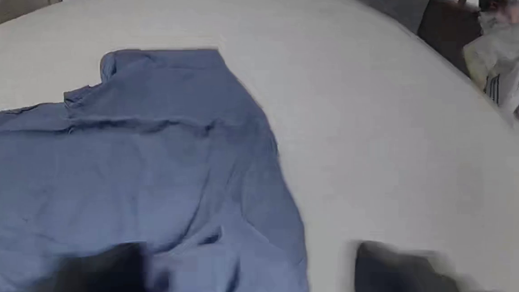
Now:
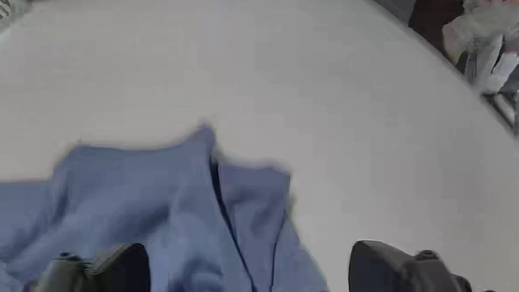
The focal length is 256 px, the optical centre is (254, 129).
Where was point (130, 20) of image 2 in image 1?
[74, 73]
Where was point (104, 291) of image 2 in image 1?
on the gripper
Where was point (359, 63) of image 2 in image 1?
[450, 174]
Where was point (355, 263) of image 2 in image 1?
on the gripper
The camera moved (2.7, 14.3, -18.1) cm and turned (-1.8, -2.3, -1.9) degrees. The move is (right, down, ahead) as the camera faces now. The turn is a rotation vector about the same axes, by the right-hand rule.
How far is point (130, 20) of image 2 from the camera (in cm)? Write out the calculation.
Match in image 1: (74, 73)
Lens distortion: too large to triangulate
Estimated depth ≈ 50.7 cm
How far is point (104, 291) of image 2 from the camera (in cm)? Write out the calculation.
Match in image 1: it moves with the camera, so can't triangulate
Estimated depth ≈ 6.4 cm
